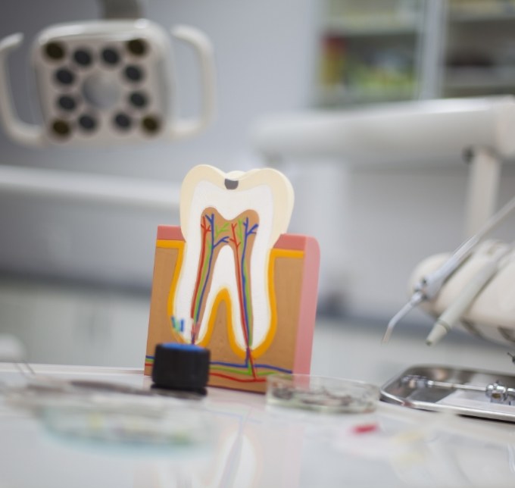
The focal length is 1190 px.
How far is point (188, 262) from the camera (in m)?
0.98
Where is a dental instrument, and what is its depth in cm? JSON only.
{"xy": [466, 297], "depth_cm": 104.5}
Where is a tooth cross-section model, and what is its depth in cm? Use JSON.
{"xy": [236, 277], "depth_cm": 95.8}
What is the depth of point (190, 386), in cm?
90.3
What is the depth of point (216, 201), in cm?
98.6
